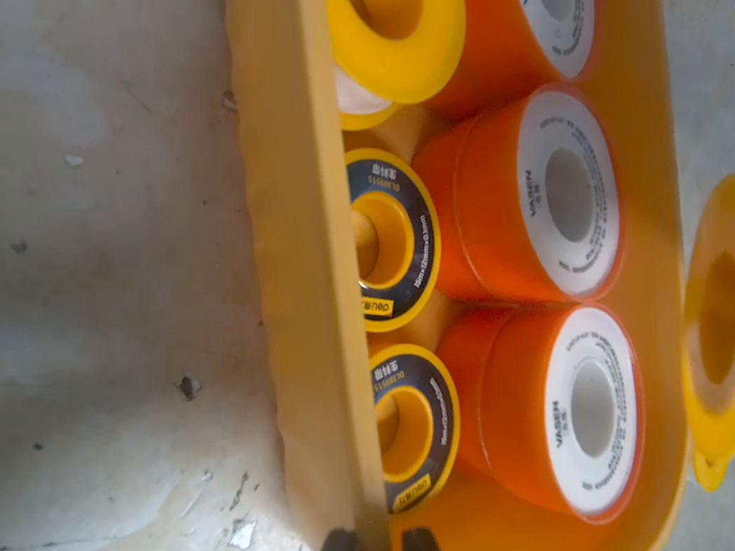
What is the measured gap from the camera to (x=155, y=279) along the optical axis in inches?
5.15

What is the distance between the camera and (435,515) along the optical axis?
0.505ft

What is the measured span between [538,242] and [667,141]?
7.8 centimetres

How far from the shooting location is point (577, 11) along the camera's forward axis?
167 mm

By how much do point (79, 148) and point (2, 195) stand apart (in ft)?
0.065

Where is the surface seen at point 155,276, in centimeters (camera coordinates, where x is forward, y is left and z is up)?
(13.1, 5.7, -0.1)

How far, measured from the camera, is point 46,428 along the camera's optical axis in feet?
0.377

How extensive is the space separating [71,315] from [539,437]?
0.133m

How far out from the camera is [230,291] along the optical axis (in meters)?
0.143

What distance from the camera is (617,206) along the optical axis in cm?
16.9

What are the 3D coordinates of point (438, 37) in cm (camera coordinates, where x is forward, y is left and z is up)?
(13.2, -2.0, 6.3)

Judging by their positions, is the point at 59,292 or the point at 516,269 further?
the point at 516,269

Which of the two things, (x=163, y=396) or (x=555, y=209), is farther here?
(x=555, y=209)

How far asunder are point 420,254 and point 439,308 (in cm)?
3.8

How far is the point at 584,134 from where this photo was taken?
0.530 ft

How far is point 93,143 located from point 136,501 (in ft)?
0.288

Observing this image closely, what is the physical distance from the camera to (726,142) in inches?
16.56

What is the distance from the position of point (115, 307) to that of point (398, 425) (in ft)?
0.282

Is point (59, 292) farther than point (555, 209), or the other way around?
point (555, 209)

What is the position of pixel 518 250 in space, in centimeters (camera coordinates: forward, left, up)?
(14.5, -4.8, 0.7)

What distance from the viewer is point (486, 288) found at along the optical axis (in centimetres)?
16.3
